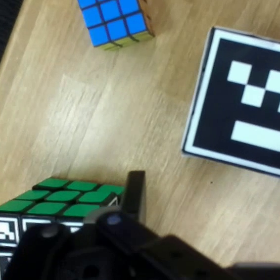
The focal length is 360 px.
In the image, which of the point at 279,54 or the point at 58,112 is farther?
the point at 58,112

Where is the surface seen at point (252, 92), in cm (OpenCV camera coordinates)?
(4.4, -1.9, 13.8)

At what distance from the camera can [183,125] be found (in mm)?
213

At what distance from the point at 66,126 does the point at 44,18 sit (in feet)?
0.209

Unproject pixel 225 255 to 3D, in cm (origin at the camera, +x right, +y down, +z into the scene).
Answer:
(5.3, 7.2, 22.1)

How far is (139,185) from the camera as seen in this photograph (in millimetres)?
141

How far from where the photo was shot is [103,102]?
220mm

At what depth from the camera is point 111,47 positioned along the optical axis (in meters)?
0.200

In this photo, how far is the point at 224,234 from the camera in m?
0.219

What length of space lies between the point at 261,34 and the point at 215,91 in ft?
0.238

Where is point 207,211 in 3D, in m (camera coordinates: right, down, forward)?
(0.041, 0.044, 0.219)

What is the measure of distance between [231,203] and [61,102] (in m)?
0.119

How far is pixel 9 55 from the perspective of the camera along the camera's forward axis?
0.226 meters

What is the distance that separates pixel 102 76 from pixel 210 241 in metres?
0.120

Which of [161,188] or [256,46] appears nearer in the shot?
[256,46]

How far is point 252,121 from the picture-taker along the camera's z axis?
0.457ft

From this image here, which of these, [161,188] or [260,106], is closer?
[260,106]

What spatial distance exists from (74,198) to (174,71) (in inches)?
3.51

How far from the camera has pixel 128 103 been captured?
21.7cm

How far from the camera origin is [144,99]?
0.214 meters

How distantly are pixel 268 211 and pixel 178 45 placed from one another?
111 millimetres
